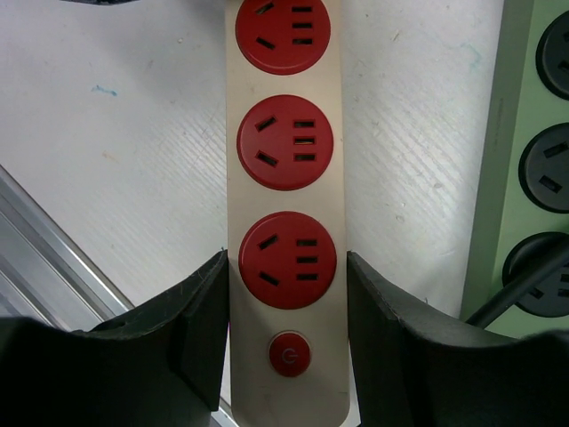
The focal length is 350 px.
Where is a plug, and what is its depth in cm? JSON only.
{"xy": [283, 35], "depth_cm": 13.2}
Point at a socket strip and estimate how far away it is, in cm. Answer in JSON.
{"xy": [268, 399], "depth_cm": 13.2}
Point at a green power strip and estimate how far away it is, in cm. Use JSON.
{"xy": [528, 106], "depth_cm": 14.1}
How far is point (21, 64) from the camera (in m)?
0.204
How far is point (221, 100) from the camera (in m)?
0.188
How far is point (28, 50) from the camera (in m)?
0.202
